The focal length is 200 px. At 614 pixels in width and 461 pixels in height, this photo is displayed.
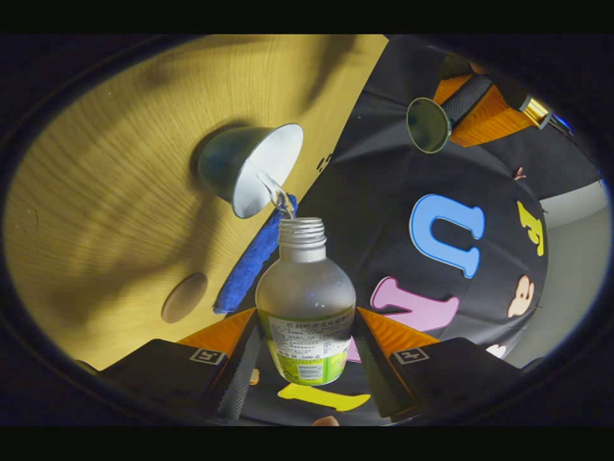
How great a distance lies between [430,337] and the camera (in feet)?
0.246

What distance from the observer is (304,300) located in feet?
0.330

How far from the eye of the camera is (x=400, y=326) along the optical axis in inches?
3.80

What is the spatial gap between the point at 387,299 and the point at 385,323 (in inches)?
15.63

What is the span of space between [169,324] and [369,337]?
24.9 centimetres

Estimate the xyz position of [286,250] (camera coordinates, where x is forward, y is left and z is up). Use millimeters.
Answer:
(115, 12, -14)

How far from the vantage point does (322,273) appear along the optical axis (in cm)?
11.1

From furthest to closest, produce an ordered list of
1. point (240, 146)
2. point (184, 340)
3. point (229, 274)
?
point (229, 274)
point (240, 146)
point (184, 340)

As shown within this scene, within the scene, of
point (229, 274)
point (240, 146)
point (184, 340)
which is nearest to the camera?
point (184, 340)

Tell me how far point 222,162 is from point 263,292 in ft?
0.312

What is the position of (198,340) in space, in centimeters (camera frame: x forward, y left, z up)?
(7.7, 6.1, -6.8)

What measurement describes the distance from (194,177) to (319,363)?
18.6 cm

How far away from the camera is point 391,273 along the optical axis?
479mm

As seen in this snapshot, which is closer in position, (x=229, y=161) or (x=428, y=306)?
(x=229, y=161)

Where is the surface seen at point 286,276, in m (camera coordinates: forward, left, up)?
(0.109, 0.012, -0.030)

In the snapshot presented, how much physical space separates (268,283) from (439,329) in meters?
0.556

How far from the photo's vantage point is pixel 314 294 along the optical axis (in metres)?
0.103

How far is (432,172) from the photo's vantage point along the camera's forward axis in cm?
50.2

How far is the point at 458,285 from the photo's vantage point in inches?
15.97

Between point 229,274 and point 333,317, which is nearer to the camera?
point 333,317

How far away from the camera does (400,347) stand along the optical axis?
7.2 centimetres

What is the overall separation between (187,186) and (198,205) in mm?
34
